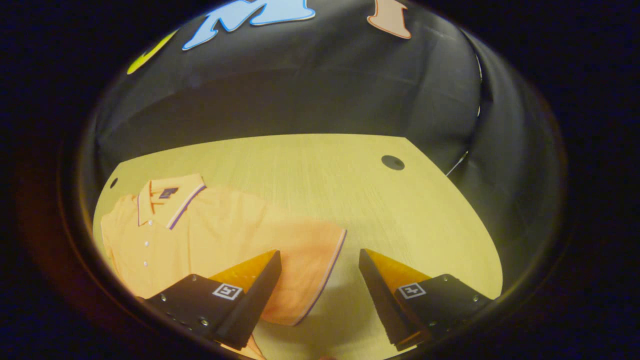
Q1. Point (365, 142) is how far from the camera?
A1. Maybe 34.7 centimetres.

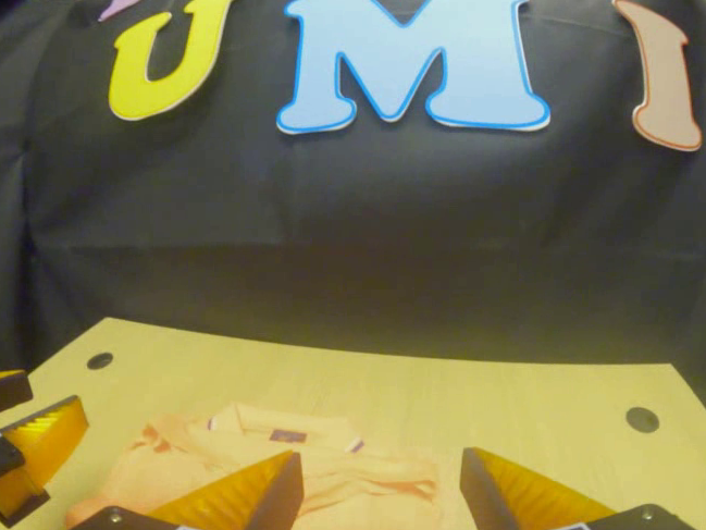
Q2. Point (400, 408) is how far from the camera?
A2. Maybe 36.7 centimetres.

